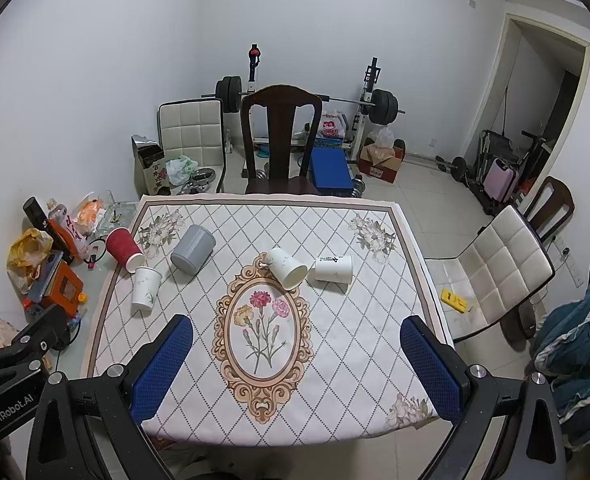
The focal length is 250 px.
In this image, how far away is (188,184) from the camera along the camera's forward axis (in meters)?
1.286

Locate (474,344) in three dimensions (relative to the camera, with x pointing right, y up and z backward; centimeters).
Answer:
(111.0, -63.4, -114.8)

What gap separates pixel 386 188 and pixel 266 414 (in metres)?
2.154

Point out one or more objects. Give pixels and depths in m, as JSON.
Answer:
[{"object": "counter", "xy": [337, 376], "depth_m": 0.460}, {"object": "tilted cup", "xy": [285, 266], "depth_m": 0.558}]

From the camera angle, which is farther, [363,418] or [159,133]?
[159,133]

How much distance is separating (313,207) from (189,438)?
719 millimetres

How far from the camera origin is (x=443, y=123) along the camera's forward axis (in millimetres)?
2281

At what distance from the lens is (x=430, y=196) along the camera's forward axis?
220.9cm

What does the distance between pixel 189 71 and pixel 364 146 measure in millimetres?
1675

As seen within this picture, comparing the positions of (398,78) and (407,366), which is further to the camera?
(398,78)

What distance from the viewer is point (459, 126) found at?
7.499ft

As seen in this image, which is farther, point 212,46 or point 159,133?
point 212,46

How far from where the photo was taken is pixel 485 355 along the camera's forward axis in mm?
1093

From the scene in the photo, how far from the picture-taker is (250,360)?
469mm

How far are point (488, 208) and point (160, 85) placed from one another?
10.287 ft

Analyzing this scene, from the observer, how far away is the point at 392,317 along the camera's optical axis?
559 mm

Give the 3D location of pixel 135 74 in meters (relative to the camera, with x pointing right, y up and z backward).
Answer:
(-0.788, 0.824, -0.844)

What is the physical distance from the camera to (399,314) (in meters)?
0.564
